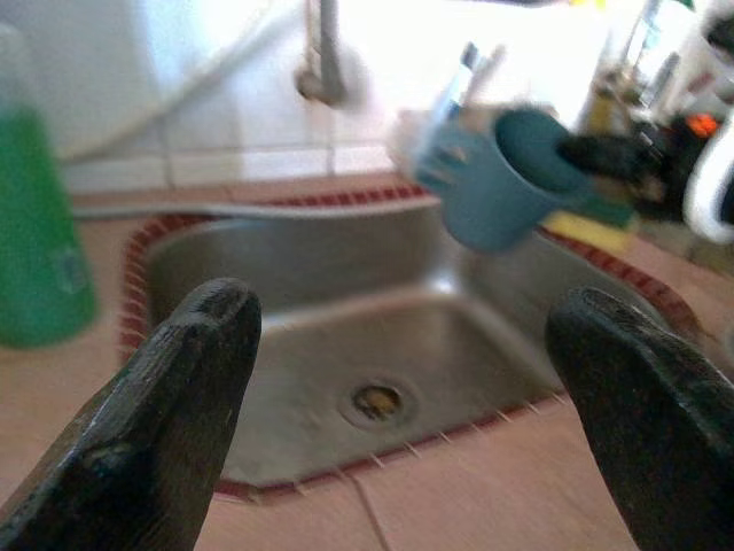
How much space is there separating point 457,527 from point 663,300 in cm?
28.7

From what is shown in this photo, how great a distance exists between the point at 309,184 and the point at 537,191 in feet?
1.021

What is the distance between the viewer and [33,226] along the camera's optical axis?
0.244 m

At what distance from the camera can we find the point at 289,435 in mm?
433

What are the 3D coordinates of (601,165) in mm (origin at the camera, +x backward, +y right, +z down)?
(-284, 142, -66)

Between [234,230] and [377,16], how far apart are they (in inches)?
10.92

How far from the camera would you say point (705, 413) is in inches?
2.42

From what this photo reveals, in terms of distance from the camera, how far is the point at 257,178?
531 mm

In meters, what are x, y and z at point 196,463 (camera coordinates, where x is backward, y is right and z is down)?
(-0.070, -0.026, 0.029)

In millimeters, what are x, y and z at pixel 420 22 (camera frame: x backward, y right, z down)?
(-523, 56, -283)

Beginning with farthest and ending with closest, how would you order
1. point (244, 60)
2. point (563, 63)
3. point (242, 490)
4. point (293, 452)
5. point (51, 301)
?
point (563, 63)
point (244, 60)
point (293, 452)
point (51, 301)
point (242, 490)

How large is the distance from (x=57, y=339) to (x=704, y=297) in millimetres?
466

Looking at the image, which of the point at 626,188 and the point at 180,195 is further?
the point at 180,195

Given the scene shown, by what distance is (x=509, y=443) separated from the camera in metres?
0.235

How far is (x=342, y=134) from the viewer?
0.549m

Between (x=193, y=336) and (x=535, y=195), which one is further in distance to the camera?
(x=535, y=195)

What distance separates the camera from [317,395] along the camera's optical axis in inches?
18.82

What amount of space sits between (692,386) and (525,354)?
474 mm

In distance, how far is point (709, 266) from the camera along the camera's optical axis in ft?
1.381

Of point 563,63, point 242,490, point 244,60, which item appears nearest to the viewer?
point 242,490

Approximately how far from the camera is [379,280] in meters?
0.570

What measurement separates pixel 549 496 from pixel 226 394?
186mm

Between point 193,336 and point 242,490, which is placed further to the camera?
point 242,490
